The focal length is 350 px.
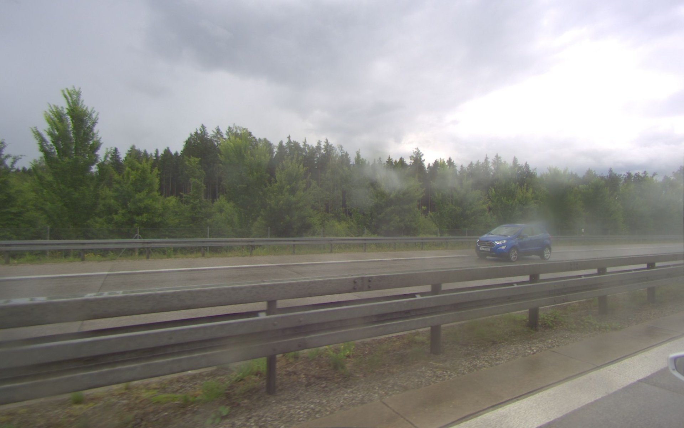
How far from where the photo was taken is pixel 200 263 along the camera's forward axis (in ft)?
37.6

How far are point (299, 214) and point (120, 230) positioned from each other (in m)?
8.61

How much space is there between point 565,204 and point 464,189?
45.4 ft

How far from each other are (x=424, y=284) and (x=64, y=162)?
16.6 metres

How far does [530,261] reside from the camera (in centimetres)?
505

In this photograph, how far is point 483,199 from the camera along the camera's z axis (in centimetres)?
2866

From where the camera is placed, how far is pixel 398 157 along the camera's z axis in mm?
23103

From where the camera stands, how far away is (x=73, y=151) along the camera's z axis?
49.7 feet

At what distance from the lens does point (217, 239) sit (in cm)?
1469

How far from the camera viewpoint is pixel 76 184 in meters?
15.2

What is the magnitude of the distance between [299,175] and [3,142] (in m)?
12.8

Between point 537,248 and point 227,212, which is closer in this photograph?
point 537,248

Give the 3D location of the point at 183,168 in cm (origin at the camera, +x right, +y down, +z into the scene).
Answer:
(-801, -230, 1743)

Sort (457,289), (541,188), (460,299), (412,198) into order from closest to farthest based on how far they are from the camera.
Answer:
(460,299) < (457,289) < (412,198) < (541,188)

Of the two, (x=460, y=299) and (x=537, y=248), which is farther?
(x=537, y=248)

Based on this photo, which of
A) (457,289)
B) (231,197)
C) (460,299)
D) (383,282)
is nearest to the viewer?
(383,282)

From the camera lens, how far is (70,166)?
14902 millimetres

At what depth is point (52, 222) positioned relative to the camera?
14.5 meters

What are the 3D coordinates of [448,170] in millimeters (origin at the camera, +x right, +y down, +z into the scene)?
(7529, -3196, 25346)

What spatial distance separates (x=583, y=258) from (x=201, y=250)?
13.3 metres

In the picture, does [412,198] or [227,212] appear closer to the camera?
[227,212]

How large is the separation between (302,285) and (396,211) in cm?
2020

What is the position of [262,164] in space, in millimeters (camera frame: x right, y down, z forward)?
(-4214, -2561, 18036)
